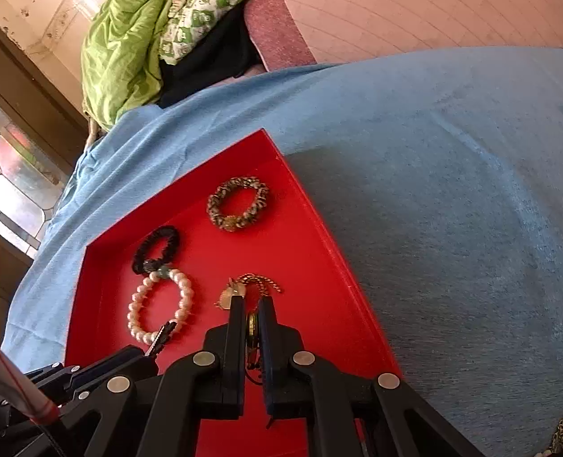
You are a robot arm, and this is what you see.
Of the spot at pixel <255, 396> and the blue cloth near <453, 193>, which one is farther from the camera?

blue cloth near <453, 193>

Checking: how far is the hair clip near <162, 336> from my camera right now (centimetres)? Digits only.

14.8

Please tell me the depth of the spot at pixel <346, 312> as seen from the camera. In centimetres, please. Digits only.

14.4

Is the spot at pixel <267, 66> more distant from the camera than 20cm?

yes

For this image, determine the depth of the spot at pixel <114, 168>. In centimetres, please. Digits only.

41.3

